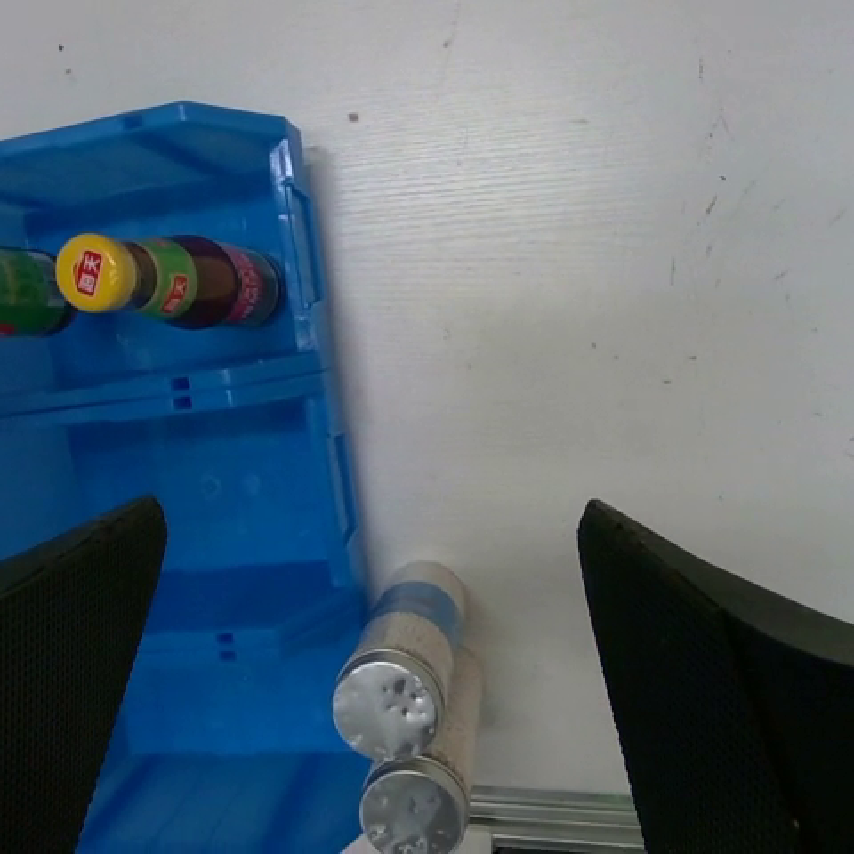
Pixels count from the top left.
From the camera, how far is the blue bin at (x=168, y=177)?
Its depth is about 45.5 centimeters.
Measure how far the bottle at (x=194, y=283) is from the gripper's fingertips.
Close to 24.7 centimeters.
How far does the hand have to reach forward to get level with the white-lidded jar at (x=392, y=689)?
Estimated 4.3 centimeters.
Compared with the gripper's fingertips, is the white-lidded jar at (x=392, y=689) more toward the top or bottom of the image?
The white-lidded jar at (x=392, y=689) is nearer the bottom of the image than the gripper's fingertips.
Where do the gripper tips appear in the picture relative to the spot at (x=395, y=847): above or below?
The gripper tips appear above the spot at (x=395, y=847) in the picture.
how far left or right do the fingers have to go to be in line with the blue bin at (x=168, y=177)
About 14.8 centimeters to the left.
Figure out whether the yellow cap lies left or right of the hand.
Left, as far as I can tell.
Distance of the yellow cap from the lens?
About 29.7 centimeters from the camera.
